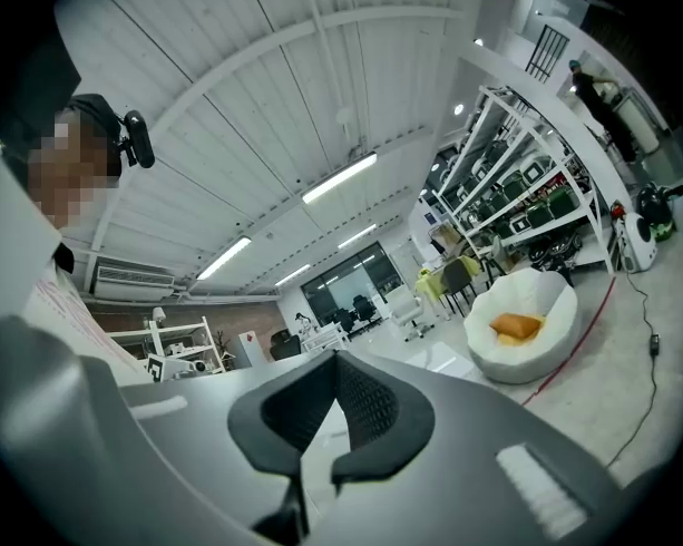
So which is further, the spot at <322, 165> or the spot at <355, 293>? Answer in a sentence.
The spot at <355, 293> is further.
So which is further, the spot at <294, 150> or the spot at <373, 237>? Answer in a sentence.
The spot at <373, 237> is further.
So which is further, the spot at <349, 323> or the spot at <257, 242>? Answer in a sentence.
The spot at <349, 323> is further.
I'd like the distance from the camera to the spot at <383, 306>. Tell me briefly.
465 centimeters from the camera.
